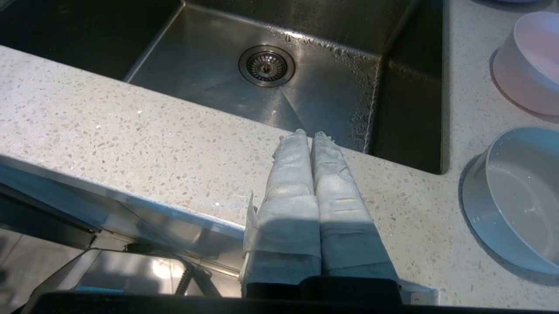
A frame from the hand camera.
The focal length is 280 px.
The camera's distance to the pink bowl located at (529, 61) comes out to 0.267m.
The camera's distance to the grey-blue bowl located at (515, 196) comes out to 0.247m.
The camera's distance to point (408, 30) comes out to 0.504m.
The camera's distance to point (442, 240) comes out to 0.219m.
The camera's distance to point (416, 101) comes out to 0.372m.
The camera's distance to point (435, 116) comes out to 0.309m.
